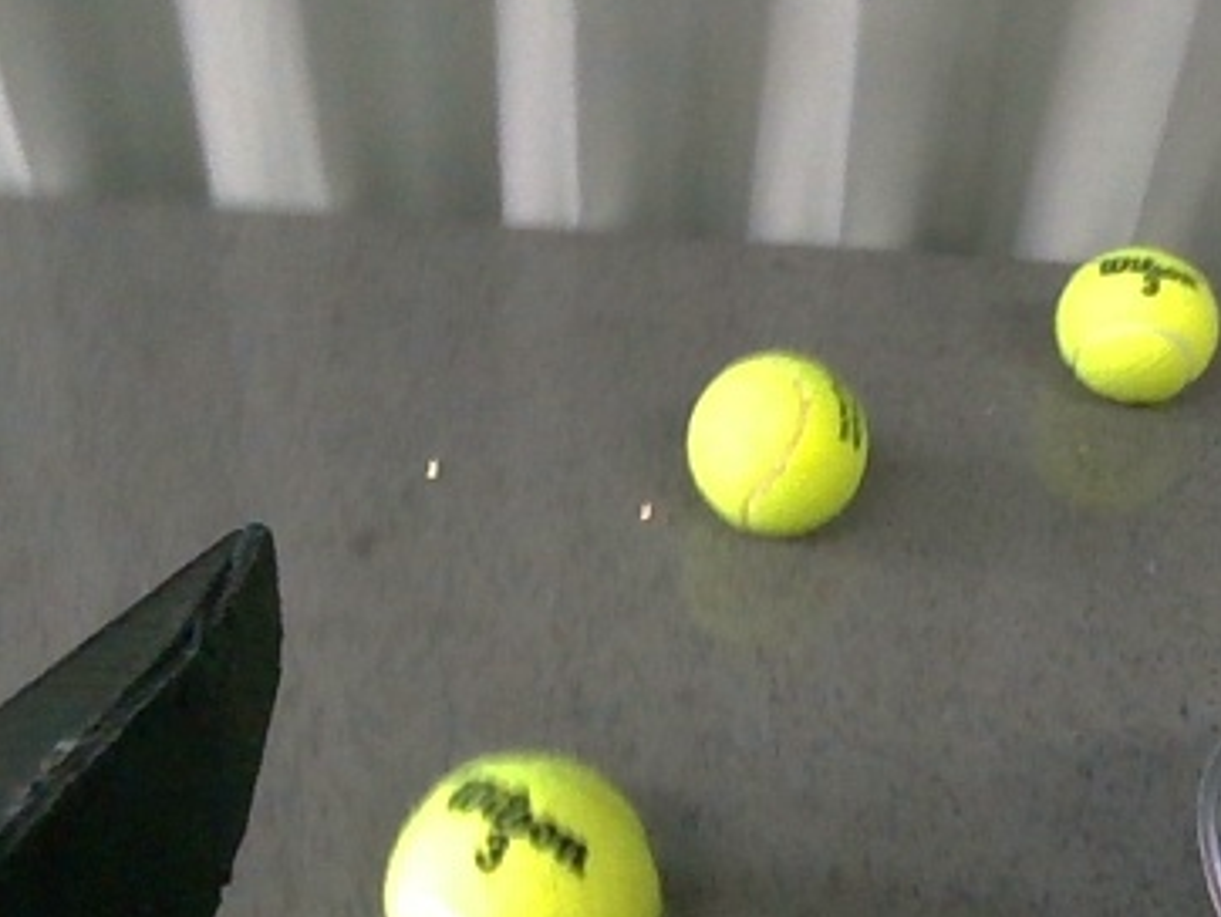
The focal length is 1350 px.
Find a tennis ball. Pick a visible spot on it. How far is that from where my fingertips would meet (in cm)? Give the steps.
Where the fingertips would meet: at (812, 587), depth ≈ 10.2 cm
Tennis ball: at (527, 905), depth ≈ 31.2 cm
Ahead = object depth − fingertip depth = 31.2 − 10.2 = 21.0 cm
Right of the fingertips ≈ -4.8 cm
Down from the fingertips ≈ 11.9 cm
Distance = √(ahead² + right² + down²) = √(21.0² + (-4.8)² + 11.9²) = 24.6 cm
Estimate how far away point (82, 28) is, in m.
0.688
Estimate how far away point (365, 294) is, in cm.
64.2
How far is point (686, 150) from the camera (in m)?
0.712
